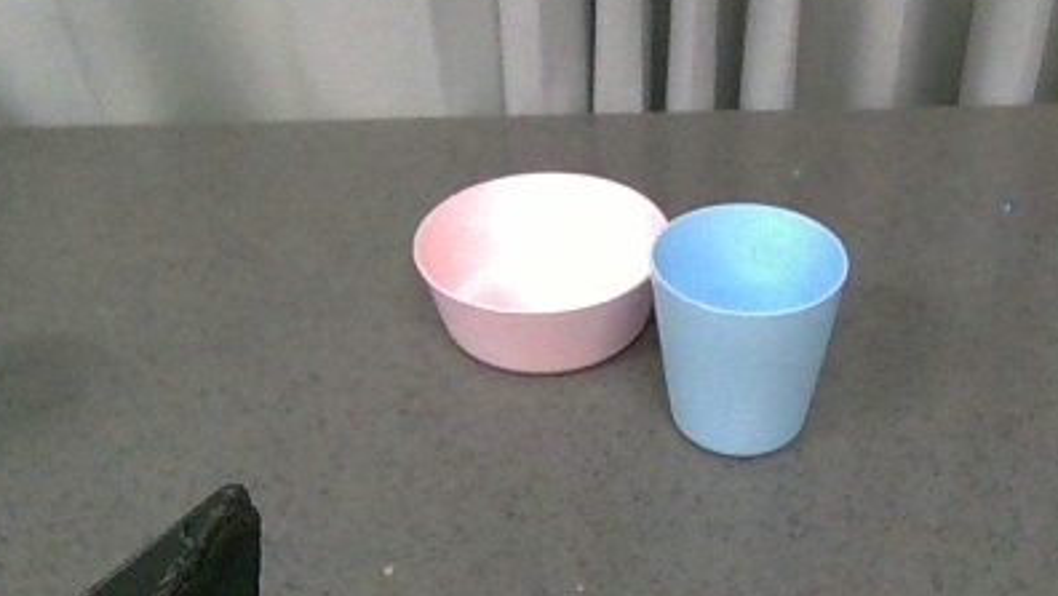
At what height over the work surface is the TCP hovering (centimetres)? 23.0
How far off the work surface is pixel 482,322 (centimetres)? 3.1
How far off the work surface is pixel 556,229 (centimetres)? 2.2
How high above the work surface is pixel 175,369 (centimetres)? 0.0
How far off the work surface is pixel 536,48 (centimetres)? 5.4
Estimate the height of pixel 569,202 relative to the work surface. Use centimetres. 3.4
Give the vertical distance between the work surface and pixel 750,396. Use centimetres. 3.6
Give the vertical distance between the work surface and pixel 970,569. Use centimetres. 0.0
